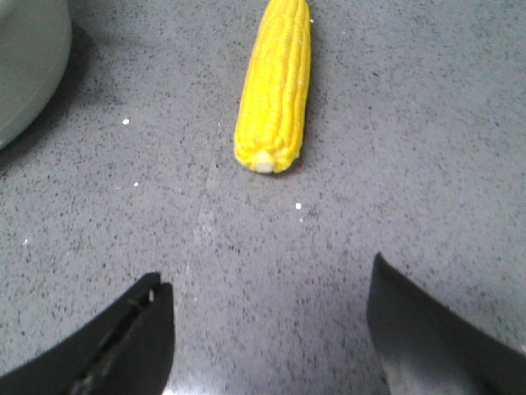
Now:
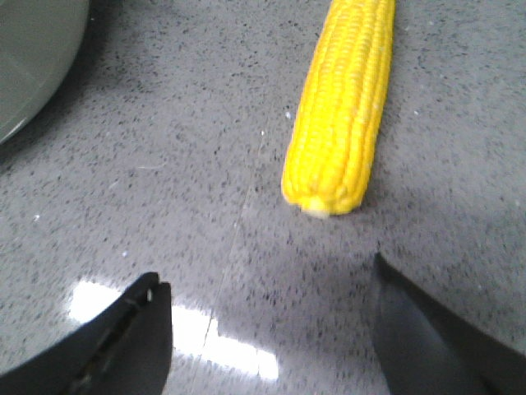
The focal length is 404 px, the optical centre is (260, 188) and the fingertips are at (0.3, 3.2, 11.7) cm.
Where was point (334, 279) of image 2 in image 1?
[287, 226]
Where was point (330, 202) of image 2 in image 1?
[271, 151]
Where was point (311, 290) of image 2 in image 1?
[269, 237]
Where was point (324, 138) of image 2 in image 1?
[261, 103]
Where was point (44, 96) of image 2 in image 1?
[35, 110]
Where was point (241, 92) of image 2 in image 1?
[199, 96]
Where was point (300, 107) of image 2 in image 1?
[243, 90]
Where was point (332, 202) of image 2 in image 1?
[272, 151]
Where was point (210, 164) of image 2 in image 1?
[177, 151]
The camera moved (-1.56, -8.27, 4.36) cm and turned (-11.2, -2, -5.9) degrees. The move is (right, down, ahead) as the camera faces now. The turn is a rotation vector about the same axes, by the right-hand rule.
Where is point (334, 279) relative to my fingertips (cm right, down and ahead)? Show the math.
In image 1: (287, 226)
Lens distortion: small
Corrected for the turn = (287, 226) rotated by (11.2, 2, 5.9) degrees = (301, 150)
Disparity in y = 150 - 279 = -129 px
Pixels from centre = 150 - 188 = -38 px
Depth = (focal length × move down - pixels from centre × move ahead) / disparity = (404 × (-8.27) - (-38) × 4.36) / (-129) = (-3341.08 - (-165.68)) / (-129) = -3175.4 / (-129) = 24.6 cm
Right of the camera = (x - centre x) × depth / focal length = (334 - 260) × 24.6 / 404 = 4.5 cm
Down from the camera = (y - centre y) × depth / focal length = (279 - 188) × 24.6 / 404 = 5.5 cm
From the fingertips = (right, down, depth) - fingertips = (4.5, 5.5, 24.6) - (0.3, 3.2, 11.7) = (4.2, 2.3, 12.9) cm
If I closed now, would that point be between the fingertips? no
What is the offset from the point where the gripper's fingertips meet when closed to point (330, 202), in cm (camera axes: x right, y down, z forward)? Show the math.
In image 1: (271, 151)
Lens distortion: small
Corrected for the turn = (271, 151) rotated by (11.2, 2, 5.9) degrees = (294, 71)
Disparity in y = 71 - 202 = -131 px
Pixels from centre = 71 - 188 = -117 px
Depth = (focal length × move down - pixels from centre × move ahead) / disparity = (404 × (-8.27) - (-117) × 4.36) / (-131) = (-3341.08 - (-510.12)) / (-131) = -2830.96 / (-131) = 21.6 cm
Right of the camera = (x - centre x) × depth / focal length = (330 - 260) × 21.6 / 404 = 3.7 cm
Down from the camera = (y - centre y) × depth / focal length = (202 - 188) × 21.6 / 404 = 0.7 cm
From the fingertips = (right, down, depth) - fingertips = (3.7, 0.7, 21.6) - (0.3, 3.2, 11.7) = (3.4, -2.5, 9.9) cm
If I closed now, would that point be between the fingertips? no
